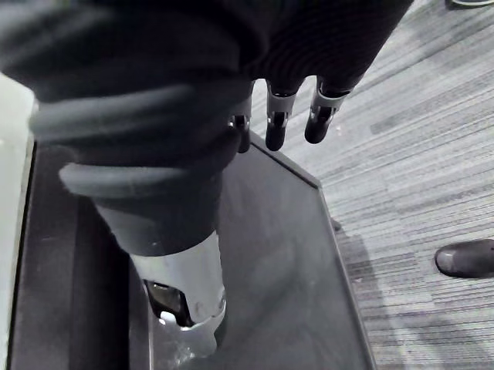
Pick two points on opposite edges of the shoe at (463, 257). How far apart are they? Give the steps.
Physical span ≈ 7.2 cm
Edges: (463, 241), (463, 277)
Apparent span = 277 - 241 = 36 px
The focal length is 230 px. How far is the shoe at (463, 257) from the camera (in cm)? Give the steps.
Distance = focal length · physical span / apparent span = 230 · 7.2 / 36 = 46.0 cm
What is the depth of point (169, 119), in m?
0.04
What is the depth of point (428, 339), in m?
0.47
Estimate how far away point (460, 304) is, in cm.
45.5
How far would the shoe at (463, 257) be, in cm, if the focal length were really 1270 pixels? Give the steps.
Distance = focal length · physical span / apparent span = 1270 · 7.2 / 36 = 254.0 cm
